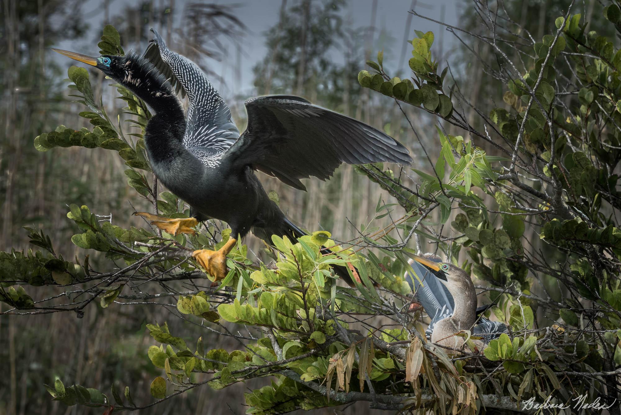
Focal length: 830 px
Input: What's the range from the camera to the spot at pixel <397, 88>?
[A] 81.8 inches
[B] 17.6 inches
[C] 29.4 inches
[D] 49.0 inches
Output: D
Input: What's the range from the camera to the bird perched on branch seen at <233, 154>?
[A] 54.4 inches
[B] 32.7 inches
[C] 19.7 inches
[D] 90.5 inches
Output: A
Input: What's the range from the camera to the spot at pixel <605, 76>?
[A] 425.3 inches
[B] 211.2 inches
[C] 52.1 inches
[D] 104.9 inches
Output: C
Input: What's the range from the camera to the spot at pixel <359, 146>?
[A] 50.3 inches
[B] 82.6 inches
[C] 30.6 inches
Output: A
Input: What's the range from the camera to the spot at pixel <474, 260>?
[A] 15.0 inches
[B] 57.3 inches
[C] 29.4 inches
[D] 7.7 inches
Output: B
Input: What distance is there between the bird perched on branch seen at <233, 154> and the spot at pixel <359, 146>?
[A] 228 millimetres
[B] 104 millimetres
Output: A
